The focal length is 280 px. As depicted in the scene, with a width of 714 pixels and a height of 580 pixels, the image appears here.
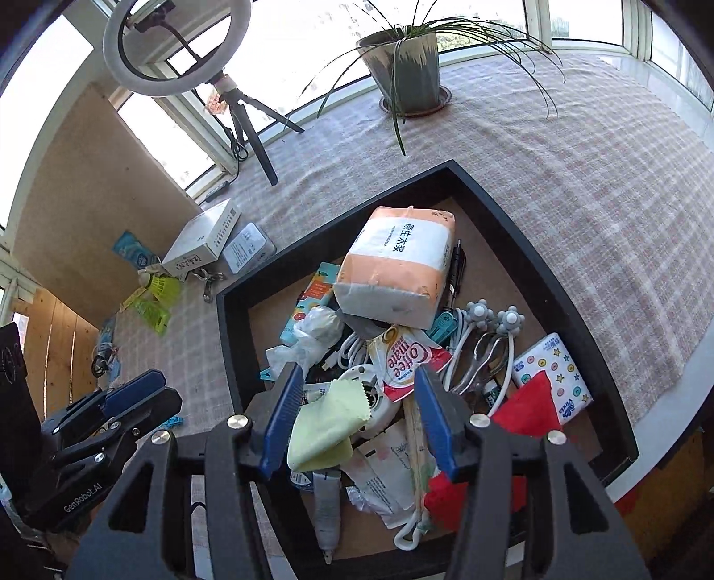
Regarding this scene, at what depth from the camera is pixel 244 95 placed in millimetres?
333

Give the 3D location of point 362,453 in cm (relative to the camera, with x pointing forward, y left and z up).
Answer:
(20.5, -0.3, -13.1)

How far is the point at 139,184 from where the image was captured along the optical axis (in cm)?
35.1

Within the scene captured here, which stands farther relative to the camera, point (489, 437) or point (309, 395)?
point (309, 395)

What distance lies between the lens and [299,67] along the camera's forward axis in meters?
0.404

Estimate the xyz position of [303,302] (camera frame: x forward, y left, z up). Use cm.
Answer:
(28.1, 5.6, -0.5)

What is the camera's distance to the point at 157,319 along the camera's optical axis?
40.9 centimetres

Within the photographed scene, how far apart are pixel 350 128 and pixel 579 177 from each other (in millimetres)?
379

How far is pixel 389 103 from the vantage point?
0.383 metres

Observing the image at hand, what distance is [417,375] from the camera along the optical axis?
114 millimetres

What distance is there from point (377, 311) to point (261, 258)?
0.664 feet

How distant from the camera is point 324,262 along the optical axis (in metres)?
0.313

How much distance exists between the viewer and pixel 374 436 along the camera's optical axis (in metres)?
0.207

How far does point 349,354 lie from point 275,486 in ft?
0.496

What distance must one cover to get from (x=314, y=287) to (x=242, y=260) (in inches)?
5.04

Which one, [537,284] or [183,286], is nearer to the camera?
[537,284]

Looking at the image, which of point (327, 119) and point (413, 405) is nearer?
point (413, 405)
